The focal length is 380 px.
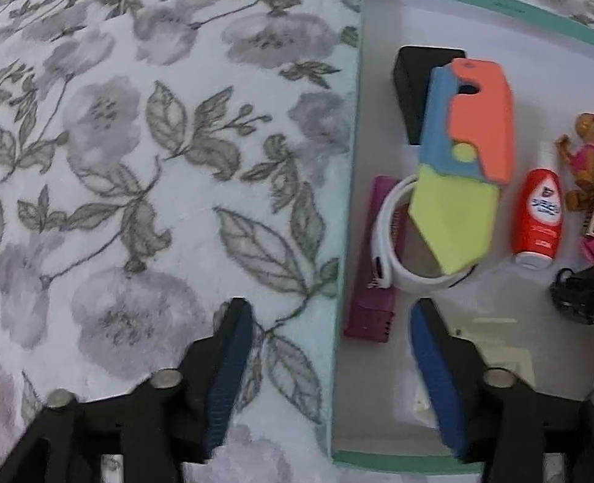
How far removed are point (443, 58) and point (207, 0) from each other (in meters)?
0.179

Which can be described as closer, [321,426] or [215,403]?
[215,403]

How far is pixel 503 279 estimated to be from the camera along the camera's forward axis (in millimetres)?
173

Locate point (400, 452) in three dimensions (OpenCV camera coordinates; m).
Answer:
(0.046, 0.100, 0.153)

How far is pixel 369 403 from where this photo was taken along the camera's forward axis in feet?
0.524

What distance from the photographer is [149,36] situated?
0.748ft

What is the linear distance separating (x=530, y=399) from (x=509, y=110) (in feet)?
0.424

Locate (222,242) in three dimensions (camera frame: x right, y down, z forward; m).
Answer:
(-0.037, 0.001, 0.185)

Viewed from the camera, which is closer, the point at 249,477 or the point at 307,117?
the point at 249,477

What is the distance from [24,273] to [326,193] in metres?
0.184

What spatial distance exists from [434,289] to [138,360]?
14.4 cm

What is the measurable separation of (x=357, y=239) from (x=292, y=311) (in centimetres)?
4.6

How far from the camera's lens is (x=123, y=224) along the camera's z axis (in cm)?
18.8

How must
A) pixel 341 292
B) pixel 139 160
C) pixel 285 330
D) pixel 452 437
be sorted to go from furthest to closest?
pixel 139 160 > pixel 285 330 > pixel 341 292 > pixel 452 437

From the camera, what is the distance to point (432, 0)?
0.221 m

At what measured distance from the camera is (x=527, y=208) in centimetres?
16.7

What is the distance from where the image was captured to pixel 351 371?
6.46 inches

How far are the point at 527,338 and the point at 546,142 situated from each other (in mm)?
112

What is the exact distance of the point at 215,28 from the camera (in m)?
0.228

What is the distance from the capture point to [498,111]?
0.458ft

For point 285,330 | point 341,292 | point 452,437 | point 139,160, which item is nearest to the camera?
point 452,437

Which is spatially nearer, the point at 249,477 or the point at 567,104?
the point at 249,477

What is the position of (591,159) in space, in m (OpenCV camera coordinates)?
(0.167, -0.044, 0.162)
